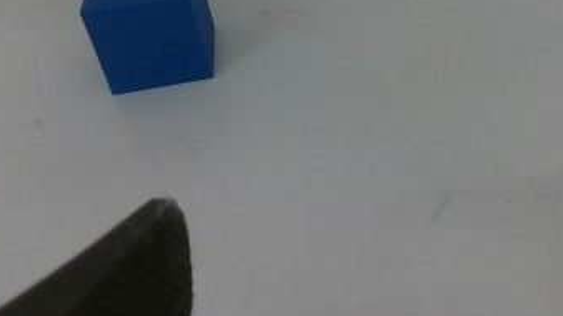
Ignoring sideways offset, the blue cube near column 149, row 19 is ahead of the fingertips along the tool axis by 243 mm.
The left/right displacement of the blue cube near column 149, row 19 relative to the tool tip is 116 mm left.
